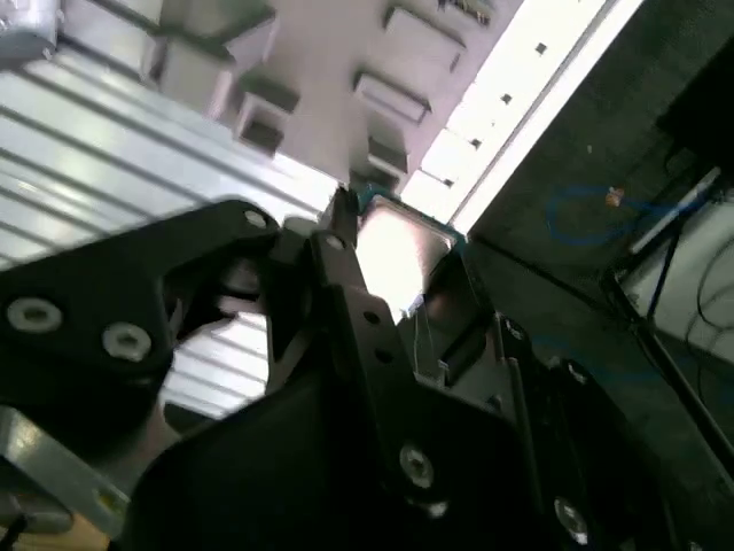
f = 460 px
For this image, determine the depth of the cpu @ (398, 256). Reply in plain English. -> The distance between the lens and the cpu @ (398, 256) is 15.1 centimetres.
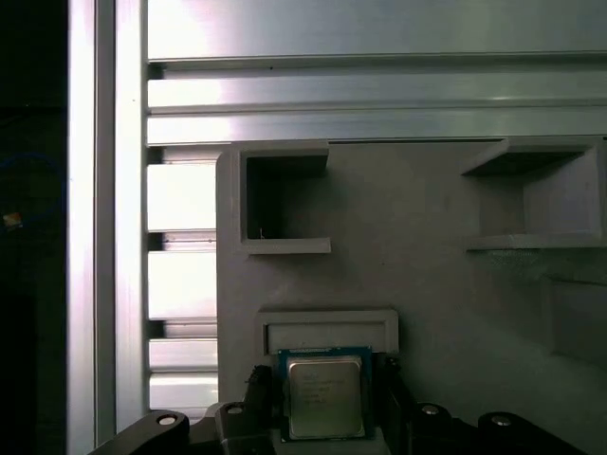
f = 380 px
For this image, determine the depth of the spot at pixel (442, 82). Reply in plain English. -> The distance between the lens and the spot at pixel (442, 82) is 17.5 centimetres.
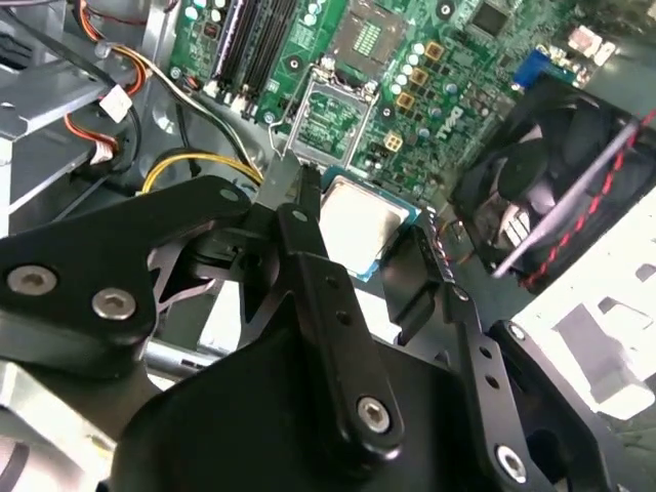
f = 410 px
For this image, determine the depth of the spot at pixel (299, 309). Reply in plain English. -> The distance between the lens and the spot at pixel (299, 309) is 8.4 centimetres.
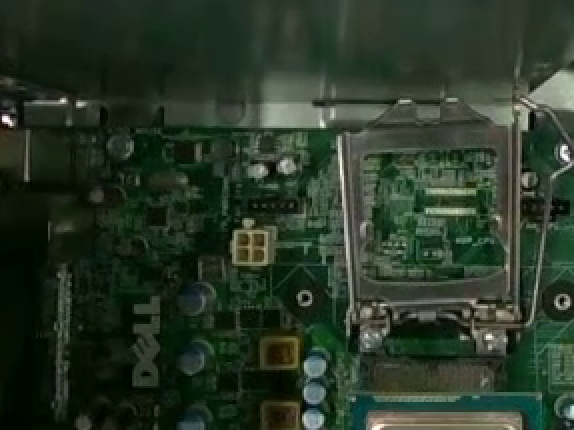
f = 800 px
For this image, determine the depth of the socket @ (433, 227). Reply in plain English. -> The distance between the lens and the socket @ (433, 227) is 22.9 centimetres.
